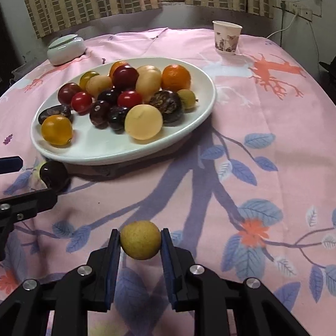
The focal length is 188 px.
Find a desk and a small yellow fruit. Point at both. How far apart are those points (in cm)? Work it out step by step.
Desk: pixel (296, 147), depth ≈ 15.7 cm
Small yellow fruit: pixel (141, 239), depth ≈ 10.4 cm
Offset across the image ≈ 19.4 cm
Depth offset = 15.7 − 10.4 = 5.3 cm
Straight-line distance = √(offset across the image² + depth offset²) = √(19.4² + 5.3²) = 20.1 cm
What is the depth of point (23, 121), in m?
0.302
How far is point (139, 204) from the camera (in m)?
0.165
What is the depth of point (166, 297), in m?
0.118
